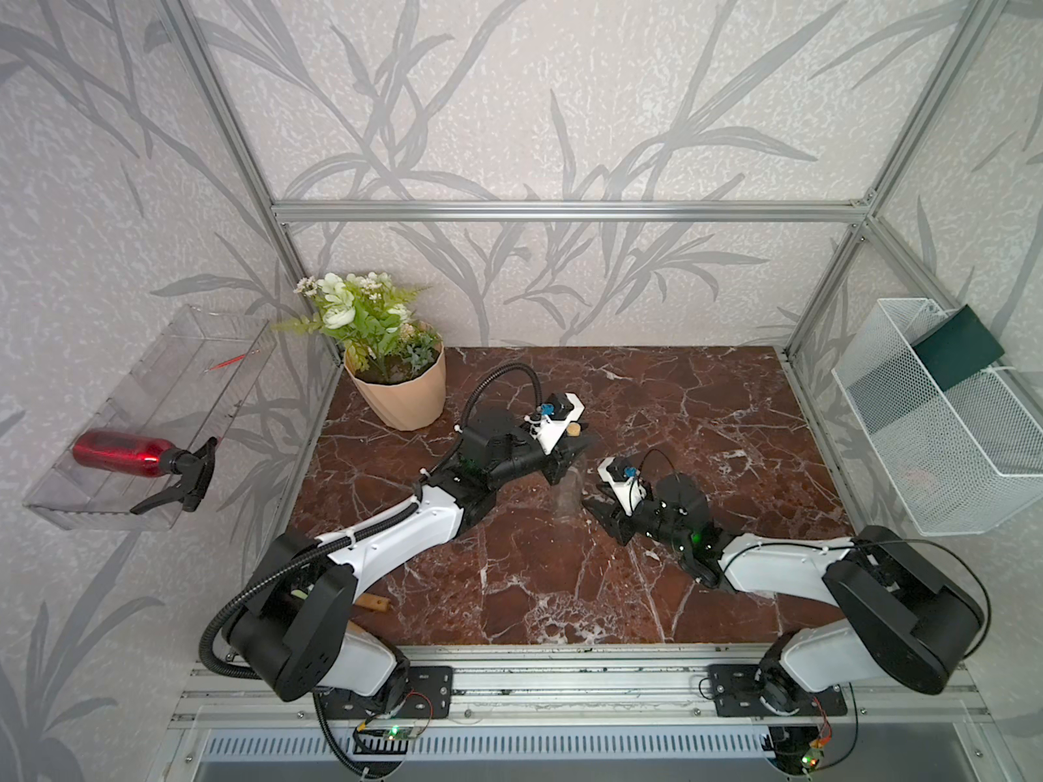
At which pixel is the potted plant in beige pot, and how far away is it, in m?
(396, 363), 1.037 m
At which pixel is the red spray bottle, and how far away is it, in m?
(126, 452), 0.551 m
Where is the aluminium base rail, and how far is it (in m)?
(470, 687), 0.766 m
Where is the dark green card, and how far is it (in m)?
(955, 350), 0.734 m
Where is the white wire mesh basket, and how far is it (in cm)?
(977, 461), 61.0 cm
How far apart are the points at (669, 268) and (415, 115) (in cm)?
60.8
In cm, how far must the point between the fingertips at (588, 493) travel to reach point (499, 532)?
19.9
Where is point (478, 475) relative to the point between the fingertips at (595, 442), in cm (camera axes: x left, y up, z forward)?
17.2, -3.2, -12.4
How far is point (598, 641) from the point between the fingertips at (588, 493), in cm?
24.3
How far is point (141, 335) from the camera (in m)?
0.68
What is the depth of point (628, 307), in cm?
118.6
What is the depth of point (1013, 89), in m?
0.69
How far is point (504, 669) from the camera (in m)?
0.79
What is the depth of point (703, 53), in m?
0.78
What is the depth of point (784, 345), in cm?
126.5
